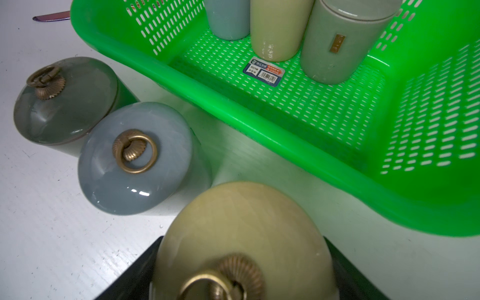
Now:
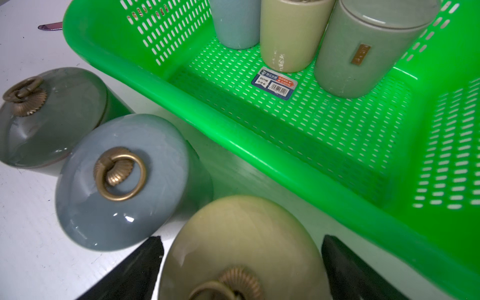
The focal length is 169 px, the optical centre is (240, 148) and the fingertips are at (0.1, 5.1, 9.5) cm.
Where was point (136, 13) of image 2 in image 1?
[134, 5]
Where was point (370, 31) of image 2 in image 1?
[344, 22]
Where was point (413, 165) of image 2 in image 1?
[383, 140]
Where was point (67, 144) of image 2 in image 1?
[83, 127]
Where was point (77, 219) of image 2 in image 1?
[98, 191]
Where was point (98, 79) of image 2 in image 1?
[107, 67]
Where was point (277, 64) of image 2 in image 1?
[266, 54]
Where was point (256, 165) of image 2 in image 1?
[254, 137]
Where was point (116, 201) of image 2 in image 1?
[132, 173]
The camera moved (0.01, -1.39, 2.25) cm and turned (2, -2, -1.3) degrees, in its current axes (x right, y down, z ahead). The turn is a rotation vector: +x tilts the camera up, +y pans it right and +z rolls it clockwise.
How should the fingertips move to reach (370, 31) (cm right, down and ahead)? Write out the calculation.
Match in image 1: (344, 22)
Lens distortion: small
Without the rotation = (344, 22) rotated by (-2, 2, 1.3) degrees = (352, 31)
Shift in x = 352 - 370 = -18 px
Pixels from centre = 352 - 240 = 112 px
Depth = (focal length * move right - pixels from centre * move ahead) / shift = (169 * 0.01 - 112 * 2.25) / (-18) = (1.69 - 252) / (-18) = -250.31 / (-18) = 13.9 cm
Right of the camera ~ 10.8 cm
Down from the camera ~ -9.1 cm
Offset = (right, down, depth) - fingertips = (10.8, -9.1, 13.9) - (0.1, 5.1, 9.5) = (10.7, -14.2, 4.4) cm
Between the fingers? no
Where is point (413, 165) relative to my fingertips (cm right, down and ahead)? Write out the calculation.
Match in image 1: (383, 140)
Lens distortion: small
Without the rotation = (383, 140) rotated by (-2, 2, 1.3) degrees = (393, 149)
Shift in x = 393 - 413 = -20 px
Pixels from centre = 393 - 240 = 153 px
Depth = (focal length * move right - pixels from centre * move ahead) / shift = (169 * 0.01 - 153 * 2.25) / (-20) = (1.69 - 344.25) / (-20) = -342.56 / (-20) = 17.1 cm
Right of the camera ~ 17.6 cm
Down from the camera ~ 1.6 cm
Offset = (right, down, depth) - fingertips = (17.6, 1.6, 17.1) - (0.1, 5.1, 9.5) = (17.5, -3.5, 7.6) cm
Between the fingers? no
